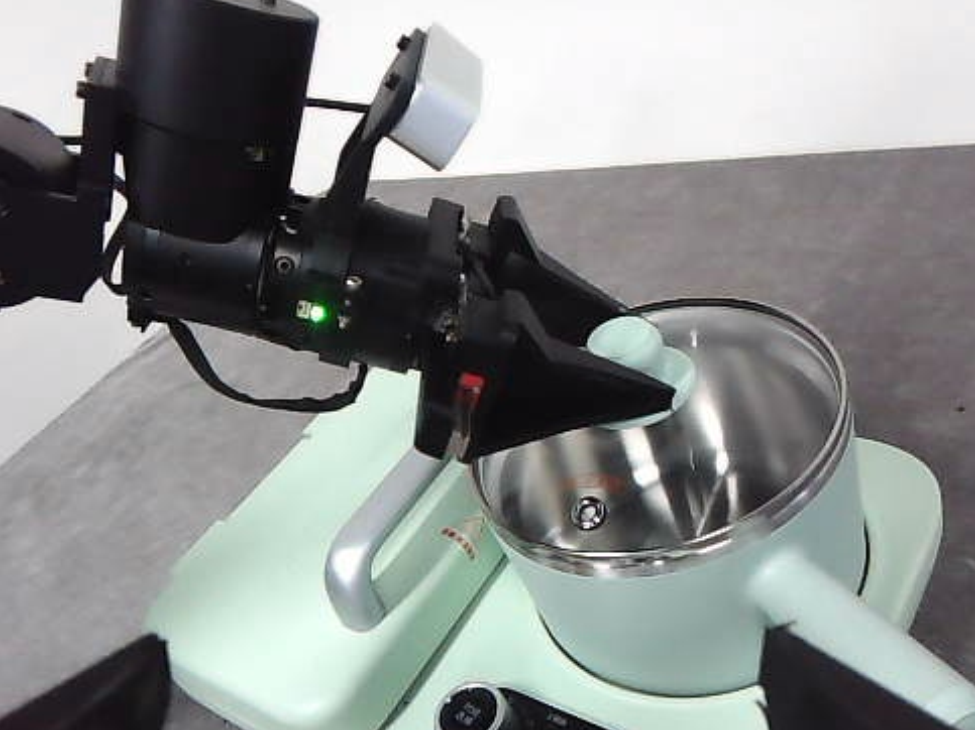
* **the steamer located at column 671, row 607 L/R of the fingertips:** right
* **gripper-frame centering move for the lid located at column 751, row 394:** right: 12 centimeters, then down: 5 centimeters
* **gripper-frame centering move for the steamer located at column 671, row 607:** right: 8 centimeters, then down: 11 centimeters
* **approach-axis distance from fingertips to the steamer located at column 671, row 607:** 19 centimeters
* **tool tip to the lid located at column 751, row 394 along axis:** 26 centimeters
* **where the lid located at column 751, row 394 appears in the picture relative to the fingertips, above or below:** above
